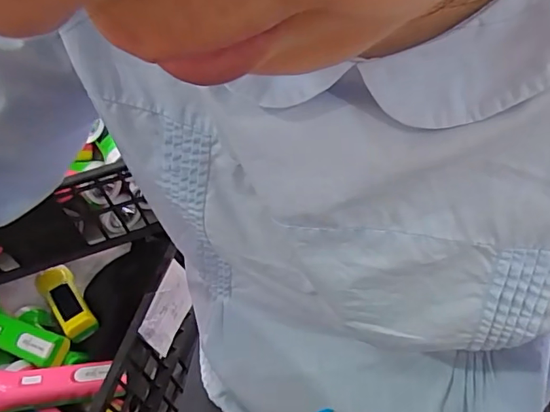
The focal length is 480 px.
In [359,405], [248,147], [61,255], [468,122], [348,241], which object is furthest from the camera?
[61,255]

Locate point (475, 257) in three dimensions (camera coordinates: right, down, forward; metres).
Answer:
(0.089, 0.023, 0.208)

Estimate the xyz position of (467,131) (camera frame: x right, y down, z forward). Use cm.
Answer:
(6.7, -2.6, 16.4)

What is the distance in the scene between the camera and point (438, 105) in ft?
0.542

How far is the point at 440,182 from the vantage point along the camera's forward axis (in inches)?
7.58

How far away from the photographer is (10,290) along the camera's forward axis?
0.818 metres

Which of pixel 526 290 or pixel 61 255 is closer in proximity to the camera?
pixel 526 290

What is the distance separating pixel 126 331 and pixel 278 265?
0.369 m

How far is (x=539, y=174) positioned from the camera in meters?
0.179

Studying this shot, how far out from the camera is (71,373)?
1.960 feet

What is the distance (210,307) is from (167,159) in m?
0.166

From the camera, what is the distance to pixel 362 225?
21.2cm

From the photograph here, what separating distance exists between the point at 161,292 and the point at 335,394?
327mm

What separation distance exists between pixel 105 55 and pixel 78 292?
0.601m

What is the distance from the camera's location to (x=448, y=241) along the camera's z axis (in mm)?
204

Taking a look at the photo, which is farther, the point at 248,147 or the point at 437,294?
the point at 437,294

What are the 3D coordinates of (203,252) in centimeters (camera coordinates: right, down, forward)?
(-5.1, 3.4, 35.2)

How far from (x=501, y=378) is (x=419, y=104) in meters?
0.238

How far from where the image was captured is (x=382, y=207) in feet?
0.676

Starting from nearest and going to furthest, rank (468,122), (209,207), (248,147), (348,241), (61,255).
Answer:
(468,122), (248,147), (348,241), (209,207), (61,255)

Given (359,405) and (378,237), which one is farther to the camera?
(359,405)

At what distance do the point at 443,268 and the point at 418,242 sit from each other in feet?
0.067

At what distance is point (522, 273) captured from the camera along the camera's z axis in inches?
7.98
